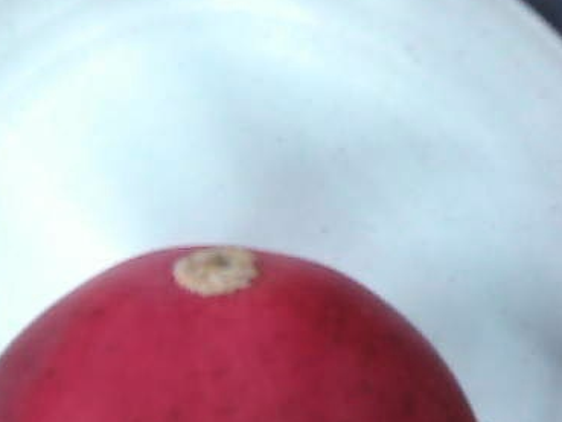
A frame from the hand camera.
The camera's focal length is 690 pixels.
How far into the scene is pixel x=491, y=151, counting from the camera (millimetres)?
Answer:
~160 mm.
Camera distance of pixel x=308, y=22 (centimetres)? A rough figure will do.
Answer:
~16 cm.
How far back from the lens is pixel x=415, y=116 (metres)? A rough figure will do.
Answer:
~0.16 m.
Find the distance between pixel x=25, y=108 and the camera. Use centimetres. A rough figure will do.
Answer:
~17 cm.
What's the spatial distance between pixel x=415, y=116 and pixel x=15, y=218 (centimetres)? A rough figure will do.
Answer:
~10 cm.
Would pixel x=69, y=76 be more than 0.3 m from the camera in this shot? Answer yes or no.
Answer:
No.
